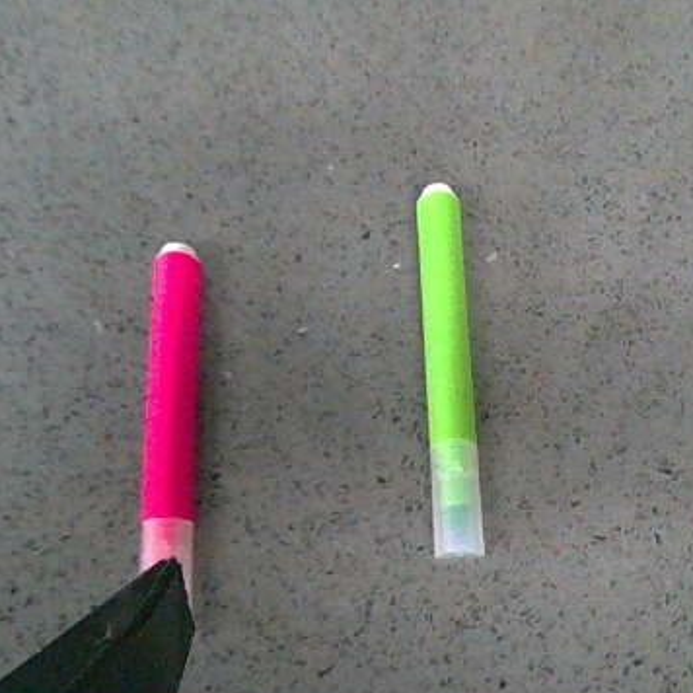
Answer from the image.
- How far forward, along the gripper's axis, is the pink pen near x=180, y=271 from the tips of the jaws? A rough figure will do.
- 17 cm
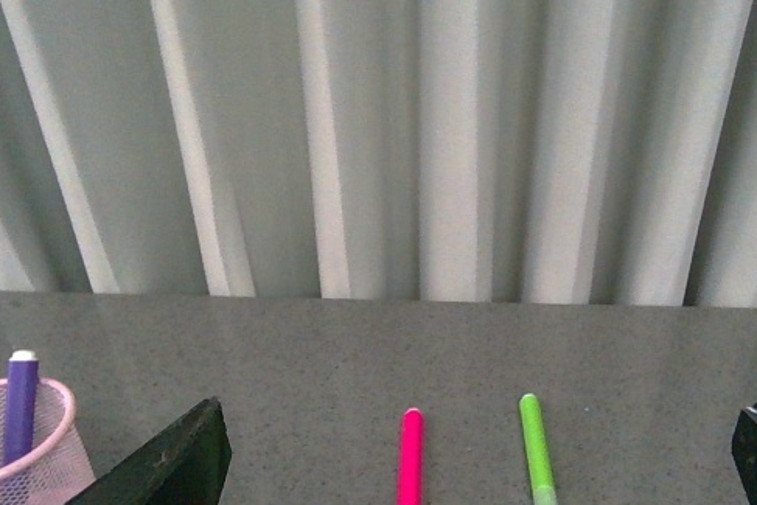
- How far forward, along the gripper's axis, is the pink pen from the tips of the jaws? A rough figure will do.
- 22 cm
